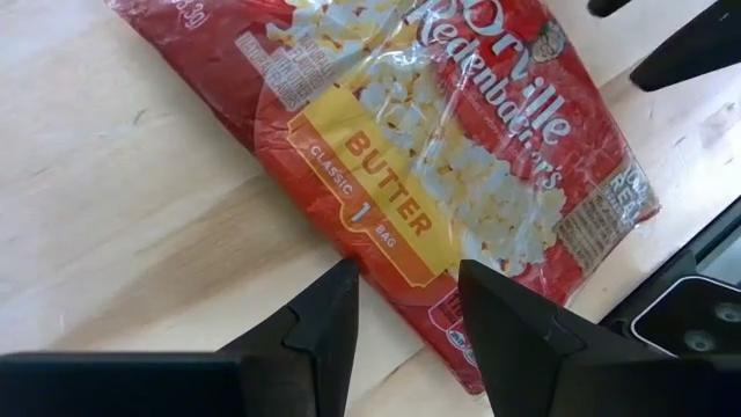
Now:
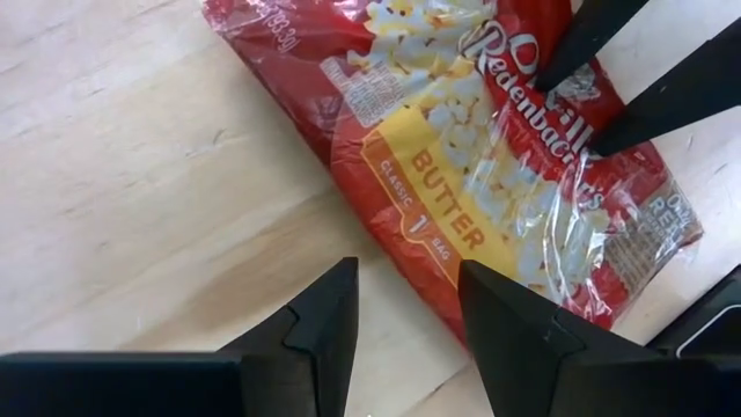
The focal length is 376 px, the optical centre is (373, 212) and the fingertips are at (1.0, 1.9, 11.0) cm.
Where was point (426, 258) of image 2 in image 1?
[370, 246]
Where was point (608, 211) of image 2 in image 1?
[565, 190]
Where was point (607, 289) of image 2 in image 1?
[559, 266]
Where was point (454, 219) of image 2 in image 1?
[400, 205]
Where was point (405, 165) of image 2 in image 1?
[339, 149]
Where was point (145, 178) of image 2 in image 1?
[56, 165]
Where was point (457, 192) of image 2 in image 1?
[403, 176]
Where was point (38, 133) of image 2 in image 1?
out of view
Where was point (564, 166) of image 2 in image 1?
[520, 144]
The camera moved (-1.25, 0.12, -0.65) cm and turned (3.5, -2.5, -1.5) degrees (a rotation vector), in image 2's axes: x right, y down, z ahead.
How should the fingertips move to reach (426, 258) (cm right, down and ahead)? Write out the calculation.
Match in image 1: (370, 246)
Lens distortion: small
Corrected for the turn = (370, 246) rotated by (-3.5, 2.5, 1.5) degrees = (385, 269)
Shift in x = 385 - 426 = -41 px
Pixels from centre = 385 - 373 = 12 px
Depth = (focal length * move right - pixels from centre * move ahead) / shift = (376 * (-1.25) - 12 * (-0.65)) / (-41) = (-470 - (-7.8)) / (-41) = -462.2 / (-41) = 11.3 cm
Right of the camera = (x - centre x) * depth / focal length = (426 - 373) * 11.3 / 376 = 1.6 cm
Down from the camera = (y - centre y) * depth / focal length = (258 - 212) * 11.3 / 376 = 1.4 cm
From the fingertips = (right, down, depth) - fingertips = (1.6, 1.4, 11.3) - (1.0, 1.9, 11.0) = (0.6, -0.5, 0.3) cm
Between the fingers? maybe
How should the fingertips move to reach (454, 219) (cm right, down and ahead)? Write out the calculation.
Match in image 1: (400, 205)
Lens distortion: small
Corrected for the turn = (400, 205) rotated by (-3.5, 2.5, 1.5) degrees = (416, 229)
Shift in x = 416 - 454 = -38 px
Pixels from centre = 416 - 373 = 43 px
Depth = (focal length * move right - pixels from centre * move ahead) / shift = (376 * (-1.25) - 43 * (-0.65)) / (-38) = (-470 - (-27.95)) / (-38) = -442.05 / (-38) = 11.6 cm
Right of the camera = (x - centre x) * depth / focal length = (454 - 373) * 11.6 / 376 = 2.5 cm
Down from the camera = (y - centre y) * depth / focal length = (219 - 212) * 11.6 / 376 = 0.2 cm
From the fingertips = (right, down, depth) - fingertips = (2.5, 0.2, 11.6) - (1.0, 1.9, 11.0) = (1.5, -1.7, 0.6) cm
Between the fingers? maybe
